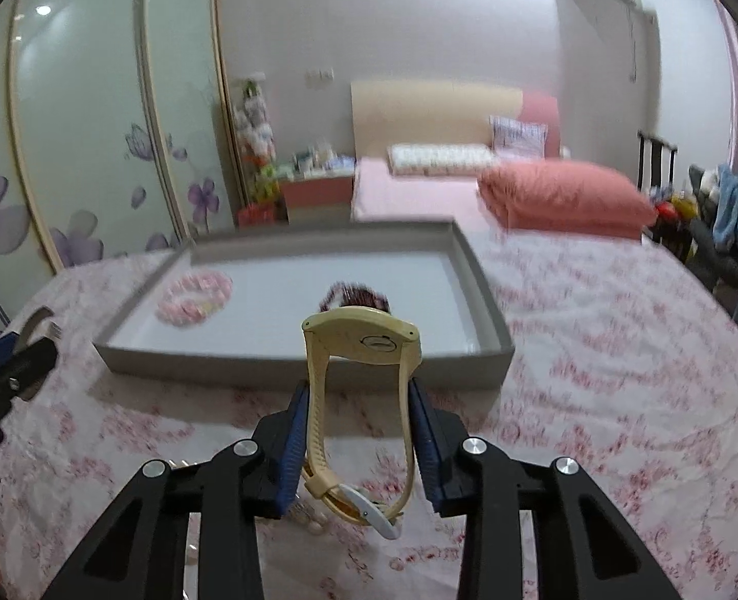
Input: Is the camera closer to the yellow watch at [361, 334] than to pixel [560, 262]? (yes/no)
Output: Yes.
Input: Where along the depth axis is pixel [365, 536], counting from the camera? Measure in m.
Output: 0.121 meters.
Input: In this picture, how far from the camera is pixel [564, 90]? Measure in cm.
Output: 160.7 centimeters.
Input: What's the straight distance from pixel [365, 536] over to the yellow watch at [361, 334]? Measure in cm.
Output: 10.0 centimeters.
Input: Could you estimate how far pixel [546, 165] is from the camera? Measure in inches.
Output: 40.9 inches.
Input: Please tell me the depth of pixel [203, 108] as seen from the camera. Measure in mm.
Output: 1493 millimeters.
